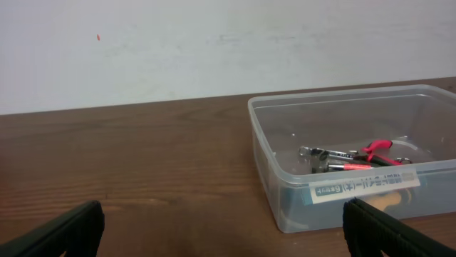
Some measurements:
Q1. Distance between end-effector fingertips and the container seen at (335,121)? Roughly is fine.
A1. Looks like 354 mm.

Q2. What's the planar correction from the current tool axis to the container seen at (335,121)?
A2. Go 181 mm right and 90 mm down.

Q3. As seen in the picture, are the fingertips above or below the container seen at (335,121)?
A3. The fingertips appear below the container seen at (335,121) in the picture.

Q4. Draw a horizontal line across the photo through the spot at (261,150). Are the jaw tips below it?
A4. Yes.

